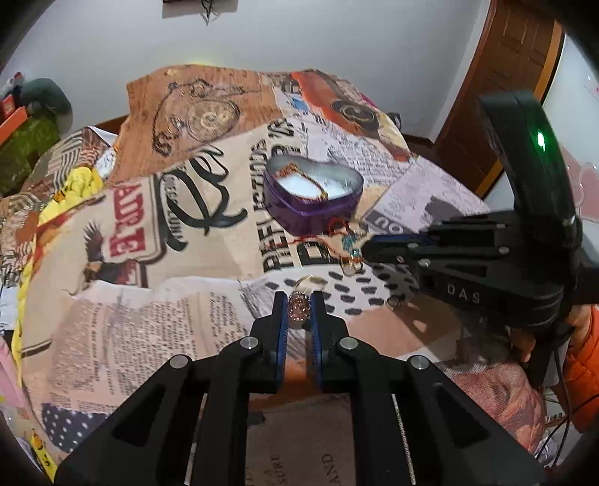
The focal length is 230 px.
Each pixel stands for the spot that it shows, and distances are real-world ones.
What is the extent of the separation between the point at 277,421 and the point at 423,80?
7.068ft

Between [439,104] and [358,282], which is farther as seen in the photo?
[439,104]

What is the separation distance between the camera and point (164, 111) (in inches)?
15.59

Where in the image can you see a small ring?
[393, 301]

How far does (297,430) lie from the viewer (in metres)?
0.092

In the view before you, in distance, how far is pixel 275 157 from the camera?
0.235m

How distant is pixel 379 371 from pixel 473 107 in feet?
7.384

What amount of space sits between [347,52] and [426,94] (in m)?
0.875

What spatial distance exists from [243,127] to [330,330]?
18.31 inches

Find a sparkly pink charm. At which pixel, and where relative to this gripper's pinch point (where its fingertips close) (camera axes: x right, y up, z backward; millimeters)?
(300, 308), offset (0, -5, 0)

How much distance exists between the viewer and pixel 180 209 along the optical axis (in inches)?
8.59

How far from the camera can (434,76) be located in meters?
1.314

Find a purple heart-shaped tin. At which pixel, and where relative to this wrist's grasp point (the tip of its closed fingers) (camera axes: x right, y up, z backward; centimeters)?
[311, 213], offset (0.9, 5.6, -5.1)

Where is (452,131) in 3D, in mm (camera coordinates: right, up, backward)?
(1406, 1010, -1606)

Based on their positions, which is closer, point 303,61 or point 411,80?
point 303,61

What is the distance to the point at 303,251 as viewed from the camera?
0.600 ft

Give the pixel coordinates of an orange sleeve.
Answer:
(580, 374)

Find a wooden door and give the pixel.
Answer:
[499,56]

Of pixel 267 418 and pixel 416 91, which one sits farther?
pixel 416 91

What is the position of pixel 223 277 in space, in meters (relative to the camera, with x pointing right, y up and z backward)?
(-0.058, -0.028, -0.167)

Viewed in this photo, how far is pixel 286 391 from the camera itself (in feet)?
0.342

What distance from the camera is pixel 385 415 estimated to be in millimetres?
45
